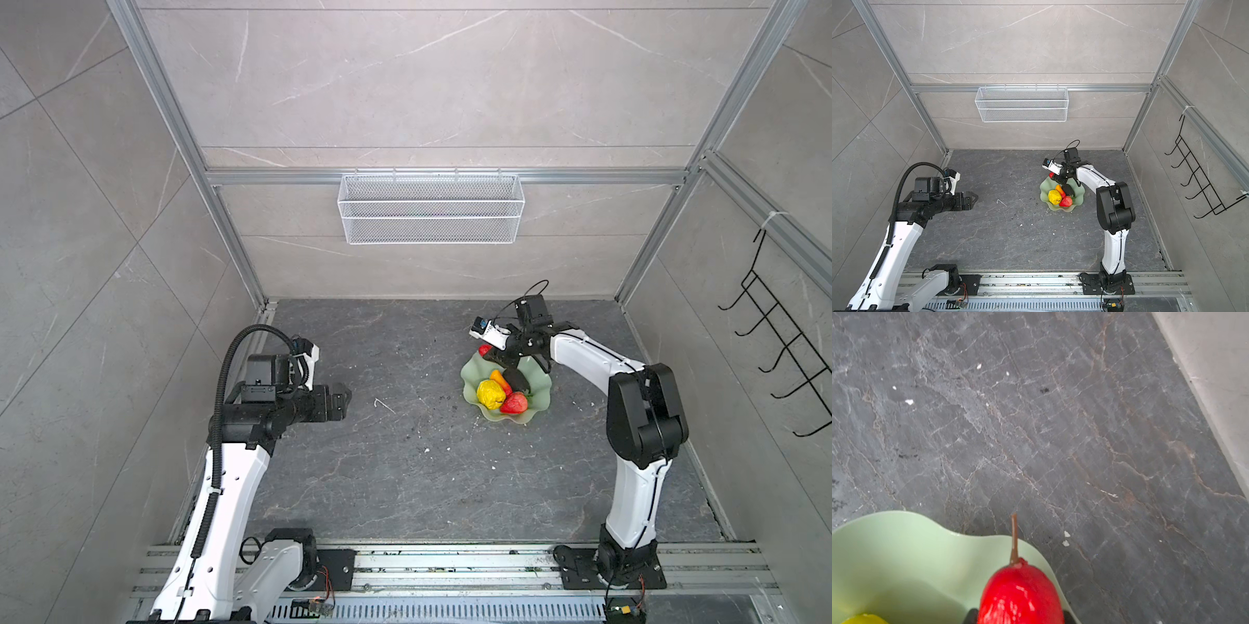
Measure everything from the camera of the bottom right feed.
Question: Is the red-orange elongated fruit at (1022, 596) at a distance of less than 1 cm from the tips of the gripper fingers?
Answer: No

